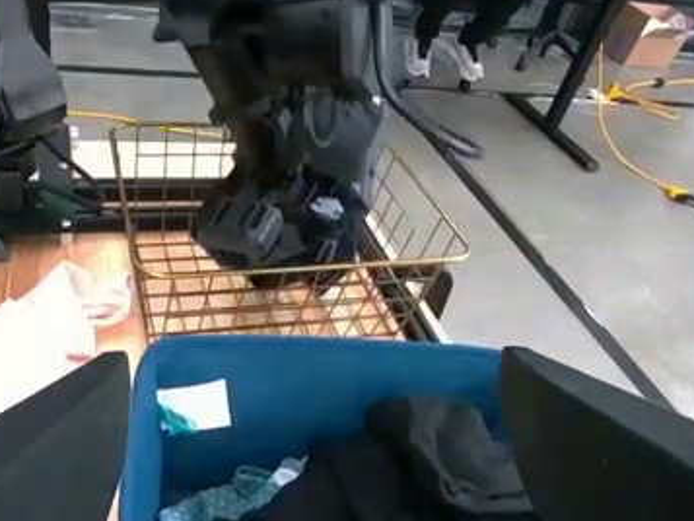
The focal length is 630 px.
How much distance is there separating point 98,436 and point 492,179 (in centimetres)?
280.1

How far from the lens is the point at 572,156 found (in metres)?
3.15

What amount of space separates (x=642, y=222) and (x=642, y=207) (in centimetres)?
14.4

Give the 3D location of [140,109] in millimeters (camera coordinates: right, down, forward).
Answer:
(-884, -646, 2609)

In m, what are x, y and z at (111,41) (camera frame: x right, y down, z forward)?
(-1.190, -1.107, 3.056)

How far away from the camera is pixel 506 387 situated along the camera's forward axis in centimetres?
10.8

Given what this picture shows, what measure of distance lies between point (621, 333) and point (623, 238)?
619mm

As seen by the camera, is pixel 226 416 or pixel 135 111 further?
pixel 135 111

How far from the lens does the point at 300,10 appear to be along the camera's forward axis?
359 millimetres

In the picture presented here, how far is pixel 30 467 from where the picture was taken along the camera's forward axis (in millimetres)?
64

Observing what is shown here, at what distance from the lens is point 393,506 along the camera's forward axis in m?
0.36

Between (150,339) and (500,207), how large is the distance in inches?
88.04

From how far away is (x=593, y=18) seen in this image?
2990 mm

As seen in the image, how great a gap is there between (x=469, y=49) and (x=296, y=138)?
315.9cm

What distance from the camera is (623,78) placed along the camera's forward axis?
405.9cm

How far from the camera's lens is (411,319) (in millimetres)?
629

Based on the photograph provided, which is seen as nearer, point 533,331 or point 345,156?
point 345,156

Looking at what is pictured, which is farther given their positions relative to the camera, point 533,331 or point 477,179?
point 477,179

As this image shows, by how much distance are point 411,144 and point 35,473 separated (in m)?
2.87

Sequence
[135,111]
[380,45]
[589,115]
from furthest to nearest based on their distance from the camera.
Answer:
[589,115], [135,111], [380,45]

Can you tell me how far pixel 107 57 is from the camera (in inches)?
114.63

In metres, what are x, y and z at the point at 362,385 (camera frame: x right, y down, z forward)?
(0.009, 0.085, 0.431)

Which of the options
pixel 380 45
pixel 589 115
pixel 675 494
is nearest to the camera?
pixel 675 494
